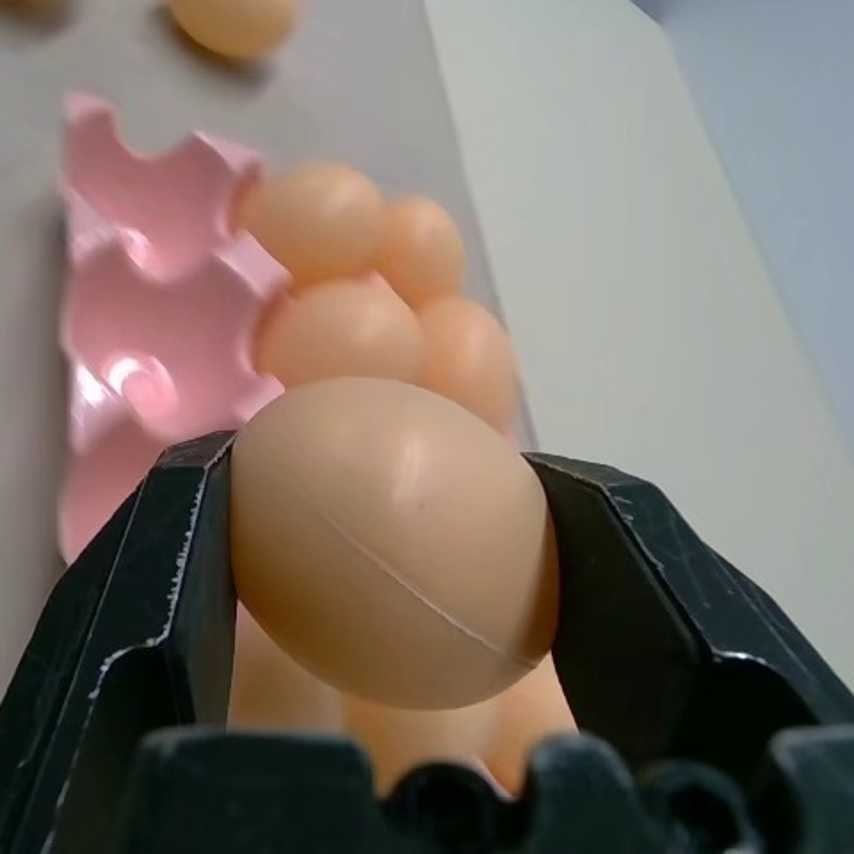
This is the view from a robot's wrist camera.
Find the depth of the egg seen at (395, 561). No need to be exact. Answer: ~8 cm
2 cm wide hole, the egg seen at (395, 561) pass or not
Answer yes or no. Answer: no
